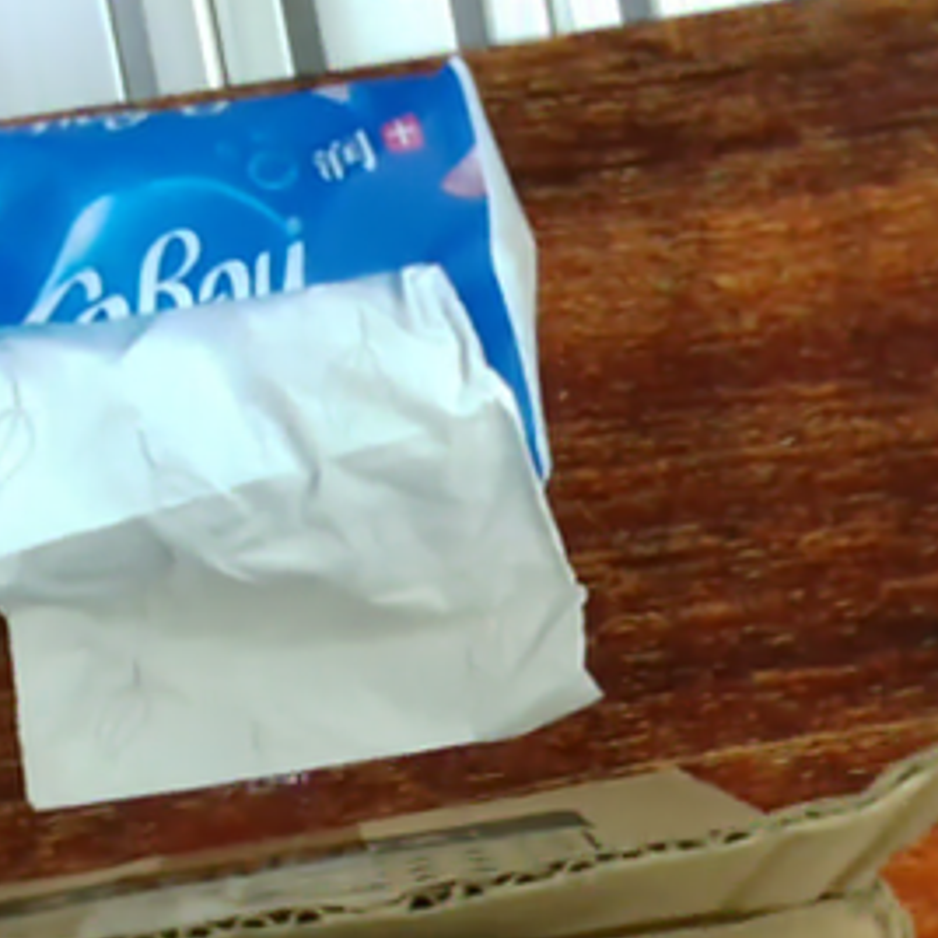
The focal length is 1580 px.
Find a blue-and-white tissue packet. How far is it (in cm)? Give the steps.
Pixel: (194, 344)
Opposite edges: (155, 113), (252, 774)
Apparent size = √((252 − 155)² + (774 − 113)²) = 668 px
Physical size ≈ 15.0 cm
Distance = focal length × physical size / apparent size = 1580 × 15.0 / 668 = 35.5 cm
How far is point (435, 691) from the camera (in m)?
0.375
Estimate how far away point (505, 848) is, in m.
0.305
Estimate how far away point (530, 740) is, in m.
0.380
